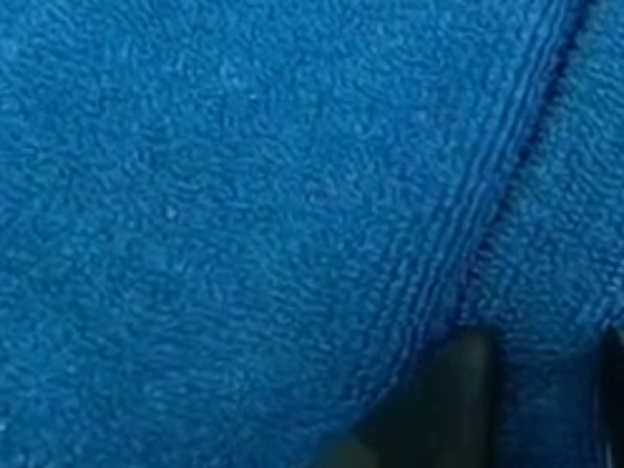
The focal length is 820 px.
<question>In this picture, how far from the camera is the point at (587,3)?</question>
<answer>4.3 in</answer>
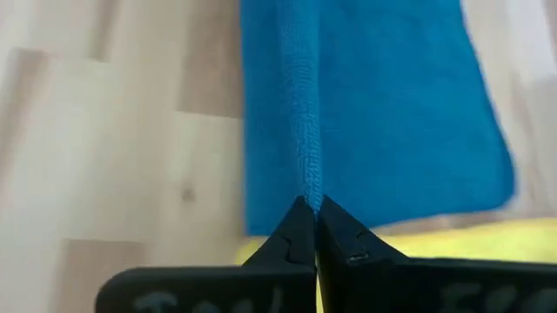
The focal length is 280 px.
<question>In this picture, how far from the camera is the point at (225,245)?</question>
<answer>6.0 in</answer>
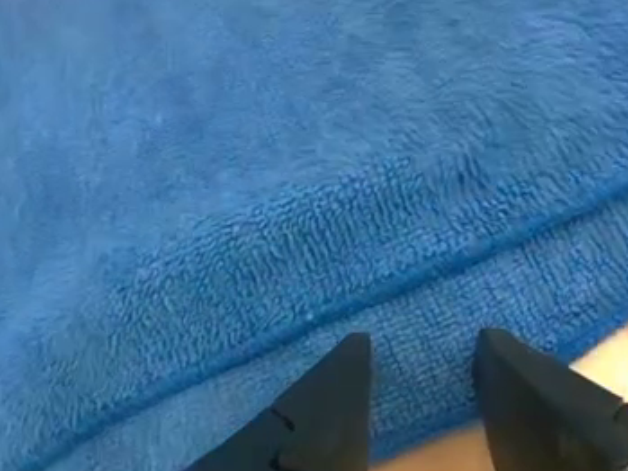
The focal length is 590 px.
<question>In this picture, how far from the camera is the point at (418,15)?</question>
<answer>4.8 in</answer>
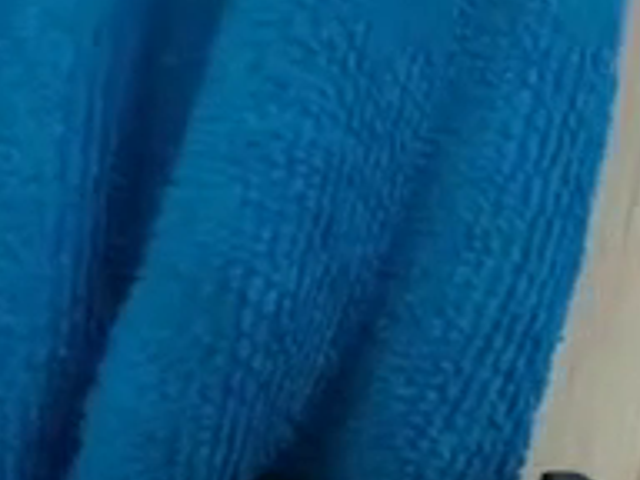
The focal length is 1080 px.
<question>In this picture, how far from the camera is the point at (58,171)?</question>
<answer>4.2 in</answer>
